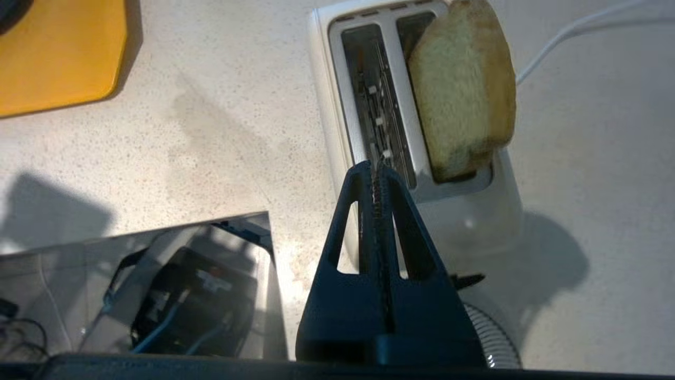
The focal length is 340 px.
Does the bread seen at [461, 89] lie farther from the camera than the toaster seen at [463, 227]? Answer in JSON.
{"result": false}
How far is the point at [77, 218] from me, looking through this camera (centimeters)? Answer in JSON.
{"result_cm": 42.4}
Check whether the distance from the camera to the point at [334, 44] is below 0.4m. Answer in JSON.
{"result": true}
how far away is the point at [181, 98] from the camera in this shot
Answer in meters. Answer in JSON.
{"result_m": 0.436}
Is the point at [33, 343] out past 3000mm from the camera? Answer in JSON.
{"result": false}
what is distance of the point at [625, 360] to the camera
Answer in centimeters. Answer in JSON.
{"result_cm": 37.3}
